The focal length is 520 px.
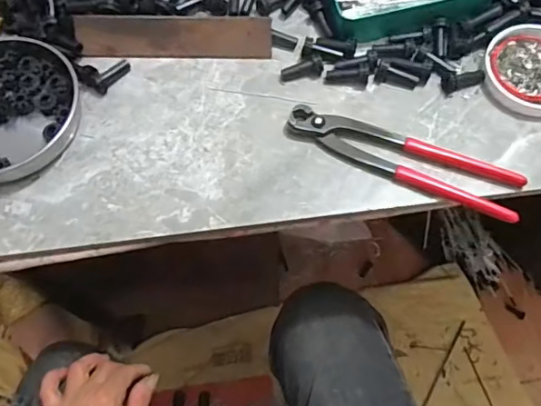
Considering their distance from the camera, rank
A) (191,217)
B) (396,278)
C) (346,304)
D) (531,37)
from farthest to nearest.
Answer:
(396,278)
(346,304)
(531,37)
(191,217)

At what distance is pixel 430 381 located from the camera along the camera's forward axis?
1132 mm

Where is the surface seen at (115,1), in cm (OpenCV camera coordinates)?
(-14.6, -19.0, 49.2)

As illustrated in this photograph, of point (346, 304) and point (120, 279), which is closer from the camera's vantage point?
point (346, 304)

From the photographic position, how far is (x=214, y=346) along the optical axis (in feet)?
3.95

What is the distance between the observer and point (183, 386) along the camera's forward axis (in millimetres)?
1133

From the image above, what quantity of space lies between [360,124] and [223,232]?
15.1 cm

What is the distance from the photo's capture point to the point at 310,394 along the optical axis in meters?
0.55

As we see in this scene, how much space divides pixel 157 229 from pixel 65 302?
0.72 metres

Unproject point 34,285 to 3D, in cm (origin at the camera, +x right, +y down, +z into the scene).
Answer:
(-44.6, 15.6, 98.6)

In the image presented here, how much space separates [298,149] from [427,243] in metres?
0.85

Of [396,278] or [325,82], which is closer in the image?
[325,82]

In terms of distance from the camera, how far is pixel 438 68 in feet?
1.56

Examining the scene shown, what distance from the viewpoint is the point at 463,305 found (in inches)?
46.64

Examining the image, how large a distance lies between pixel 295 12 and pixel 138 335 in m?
0.87

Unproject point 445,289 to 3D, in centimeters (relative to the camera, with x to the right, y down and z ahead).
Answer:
(39.8, 19.6, 119.4)

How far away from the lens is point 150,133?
462mm

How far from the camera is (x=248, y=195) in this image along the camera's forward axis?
43.4 centimetres

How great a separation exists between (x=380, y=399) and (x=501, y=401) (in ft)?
2.43

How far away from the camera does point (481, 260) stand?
118.1 centimetres

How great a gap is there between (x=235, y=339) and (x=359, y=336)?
705 mm

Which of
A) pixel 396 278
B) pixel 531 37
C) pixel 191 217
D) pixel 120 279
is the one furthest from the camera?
pixel 396 278

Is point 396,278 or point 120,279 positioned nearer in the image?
point 120,279
